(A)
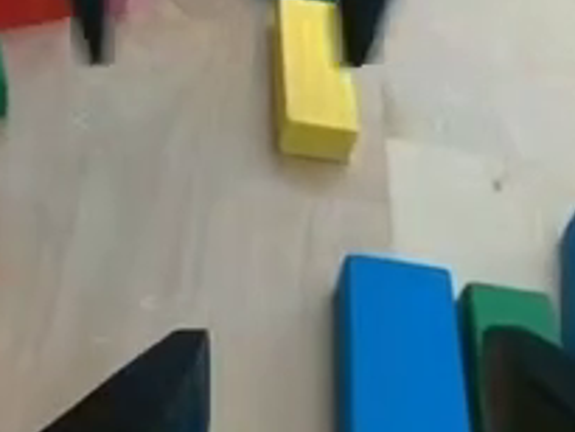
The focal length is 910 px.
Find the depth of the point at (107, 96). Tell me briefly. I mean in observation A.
0.295 meters, roughly.
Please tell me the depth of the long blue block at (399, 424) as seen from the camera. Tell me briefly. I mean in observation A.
Close to 0.214 meters.
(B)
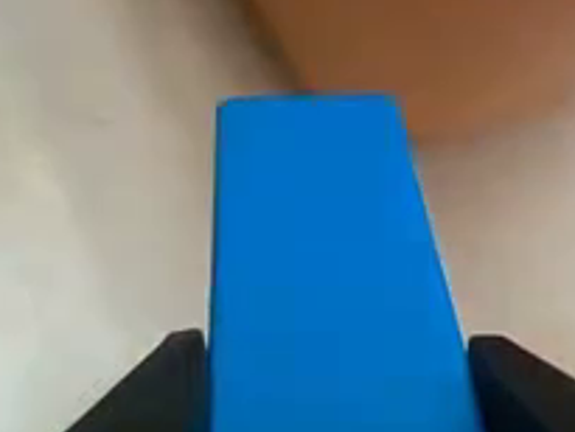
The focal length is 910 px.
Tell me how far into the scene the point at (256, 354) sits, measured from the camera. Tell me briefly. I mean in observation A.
0.236 meters from the camera.
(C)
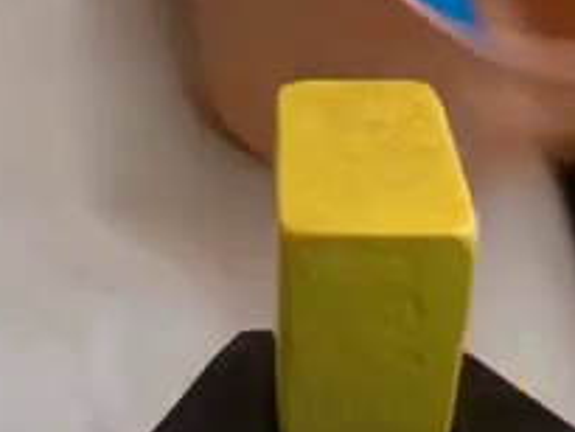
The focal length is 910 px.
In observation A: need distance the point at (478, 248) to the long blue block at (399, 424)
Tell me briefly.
0.084 meters
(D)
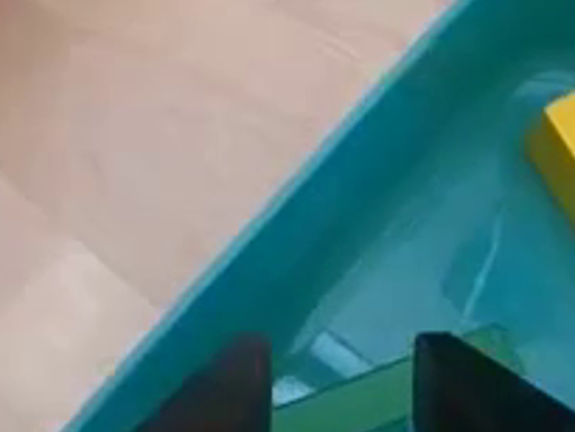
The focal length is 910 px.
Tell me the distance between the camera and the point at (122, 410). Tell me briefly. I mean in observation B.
Somewhere near 0.082 meters.
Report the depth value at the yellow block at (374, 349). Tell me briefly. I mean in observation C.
Maybe 0.074 meters.
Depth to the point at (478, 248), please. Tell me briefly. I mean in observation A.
Depth: 0.281 meters.
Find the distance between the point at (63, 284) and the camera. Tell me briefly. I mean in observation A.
Roughly 0.238 meters from the viewpoint.
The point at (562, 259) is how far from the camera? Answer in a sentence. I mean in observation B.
Its depth is about 0.306 meters.
